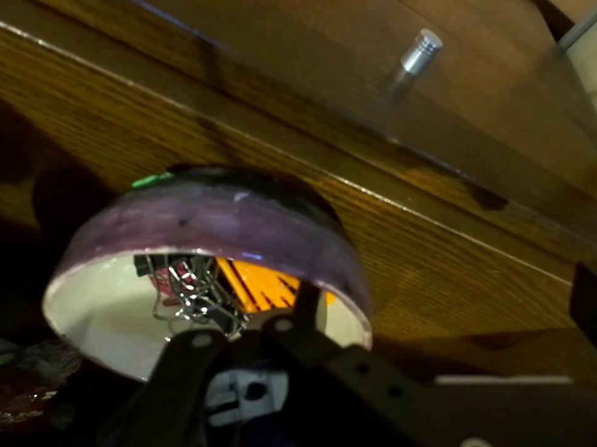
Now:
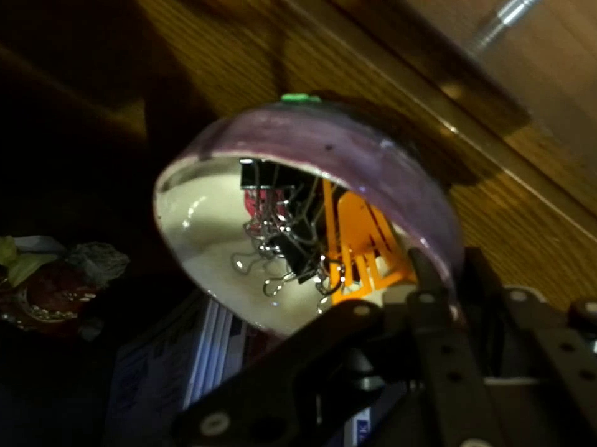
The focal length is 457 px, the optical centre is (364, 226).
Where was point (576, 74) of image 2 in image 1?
[492, 103]
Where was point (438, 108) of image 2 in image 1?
[353, 175]
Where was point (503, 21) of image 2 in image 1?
[407, 70]
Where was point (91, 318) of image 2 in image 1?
[62, 405]
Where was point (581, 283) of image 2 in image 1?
[529, 304]
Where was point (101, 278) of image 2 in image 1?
[57, 376]
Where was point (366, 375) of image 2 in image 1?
on the gripper
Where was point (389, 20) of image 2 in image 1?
[288, 104]
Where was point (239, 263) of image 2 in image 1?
hidden
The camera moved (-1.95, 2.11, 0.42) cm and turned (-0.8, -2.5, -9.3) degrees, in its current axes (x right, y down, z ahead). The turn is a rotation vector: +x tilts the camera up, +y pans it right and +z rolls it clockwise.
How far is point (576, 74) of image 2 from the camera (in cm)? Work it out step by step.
Match in image 1: (492, 103)
Lens distortion: small
Without the rotation = (492, 103) rotated by (0.8, 2.5, 9.3) degrees = (533, 119)
Shift in y = 119 - 74 = 45 px
Pixels from centre = 119 - 226 = -107 px
Depth = (focal length * move down - pixels from centre * move ahead) / shift = (457 * 2.11 - (-107) * 0.42) / 45 = (964.27 - (-44.94)) / 45 = 1009.21 / 45 = 22.4 cm
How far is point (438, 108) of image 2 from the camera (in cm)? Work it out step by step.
Match in image 1: (353, 175)
Lens distortion: small
Without the rotation = (353, 175) rotated by (0.8, 2.5, 9.3) degrees = (382, 169)
Shift in y = 169 - 108 = 61 px
Pixels from centre = 169 - 226 = -57 px
Depth = (focal length * move down - pixels from centre * move ahead) / shift = (457 * 2.11 - (-57) * 0.42) / 61 = (964.27 - (-23.94)) / 61 = 988.21 / 61 = 16.2 cm
